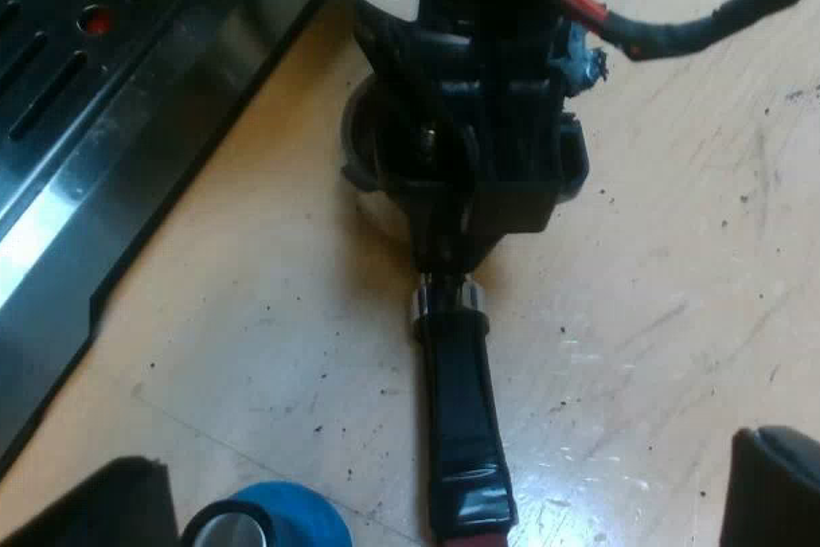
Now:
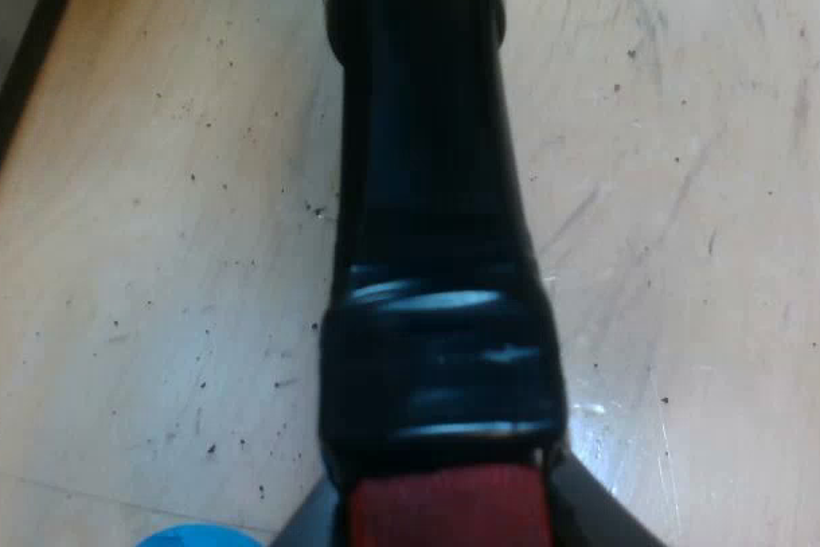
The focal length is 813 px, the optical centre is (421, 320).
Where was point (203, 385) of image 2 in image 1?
[324, 375]
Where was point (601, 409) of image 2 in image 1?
[646, 486]
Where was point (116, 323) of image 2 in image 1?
[268, 307]
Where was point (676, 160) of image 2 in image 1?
[760, 296]
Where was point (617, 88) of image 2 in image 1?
[724, 223]
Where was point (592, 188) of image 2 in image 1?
[683, 301]
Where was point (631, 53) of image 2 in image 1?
[743, 198]
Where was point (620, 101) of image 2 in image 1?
[724, 235]
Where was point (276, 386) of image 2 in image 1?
[381, 392]
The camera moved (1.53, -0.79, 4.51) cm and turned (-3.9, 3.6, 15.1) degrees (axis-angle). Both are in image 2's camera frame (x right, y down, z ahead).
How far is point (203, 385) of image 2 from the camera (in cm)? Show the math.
Match in image 1: (324, 375)
Lens distortion: small
Corrected for the turn = (324, 375) rotated by (3.9, -3.6, -15.1) degrees = (283, 351)
Shift in x = 283 − 203 = 80 px
Pixels from centre = 283 − 421 = -138 px
Depth = (focal length × move right − pixels from centre × move ahead) ÷ shift = (813 × 1.53 − (-138) × 4.51) ÷ 80 = (1243.89 − (-622.38)) ÷ 80 = 1866.27 ÷ 80 = 23.3 cm
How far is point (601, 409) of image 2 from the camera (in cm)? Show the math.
Match in image 1: (646, 486)
Lens distortion: small
Corrected for the turn = (646, 486) rotated by (3.9, -3.6, -15.1) degrees = (618, 372)
Shift in y = 372 − 409 = -37 px
Pixels from centre = 372 − 320 = 52 px
Depth = (focal length × move down − pixels from centre × move ahead) ÷ shift = (813 × (-0.79) − 52 × 4.51) ÷ (-37) = (-642.27 − 234.52) ÷ (-37) = -876.79 ÷ (-37) = 23.7 cm
